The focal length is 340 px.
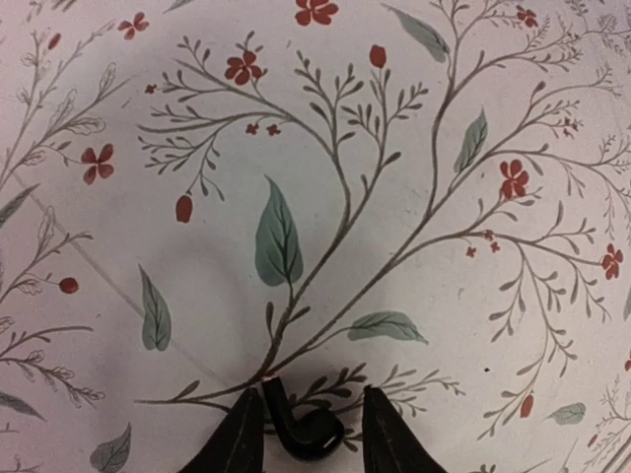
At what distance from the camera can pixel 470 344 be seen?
0.103 meters

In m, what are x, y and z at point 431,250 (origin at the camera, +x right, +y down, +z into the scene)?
(0.038, 0.006, 0.104)

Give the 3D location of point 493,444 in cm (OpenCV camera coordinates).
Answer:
(7.2, 8.5, 10.3)

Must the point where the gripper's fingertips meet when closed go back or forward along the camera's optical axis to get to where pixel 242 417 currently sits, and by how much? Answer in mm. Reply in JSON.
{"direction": "back", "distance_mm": 19}

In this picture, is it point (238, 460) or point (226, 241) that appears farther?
point (226, 241)

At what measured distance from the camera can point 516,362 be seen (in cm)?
10.5

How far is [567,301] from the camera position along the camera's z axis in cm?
10.9

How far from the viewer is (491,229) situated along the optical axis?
106 millimetres

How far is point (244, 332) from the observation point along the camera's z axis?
0.097 m

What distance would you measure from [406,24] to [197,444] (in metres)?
0.168

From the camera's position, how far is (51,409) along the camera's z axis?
8.7 cm

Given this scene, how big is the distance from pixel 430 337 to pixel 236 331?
0.062 m

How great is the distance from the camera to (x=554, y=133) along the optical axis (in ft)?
0.368

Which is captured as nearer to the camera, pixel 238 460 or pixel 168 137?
pixel 238 460

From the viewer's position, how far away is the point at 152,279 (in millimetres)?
94

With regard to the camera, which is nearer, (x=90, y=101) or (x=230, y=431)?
(x=230, y=431)

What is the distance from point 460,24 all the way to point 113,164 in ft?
0.462

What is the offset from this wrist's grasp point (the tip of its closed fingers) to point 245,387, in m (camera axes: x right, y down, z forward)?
(-0.021, -0.003, 0.002)

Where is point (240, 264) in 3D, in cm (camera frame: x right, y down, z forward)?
(-2.1, 1.0, 9.7)

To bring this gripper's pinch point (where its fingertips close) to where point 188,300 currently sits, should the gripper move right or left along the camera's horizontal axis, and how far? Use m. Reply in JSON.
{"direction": "left", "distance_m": 0.038}

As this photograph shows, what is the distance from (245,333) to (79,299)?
0.058 meters

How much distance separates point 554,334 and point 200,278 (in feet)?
0.442

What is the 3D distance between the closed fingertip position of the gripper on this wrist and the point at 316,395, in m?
0.004

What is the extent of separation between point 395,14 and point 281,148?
0.233 ft

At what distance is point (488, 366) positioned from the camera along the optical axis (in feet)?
0.341
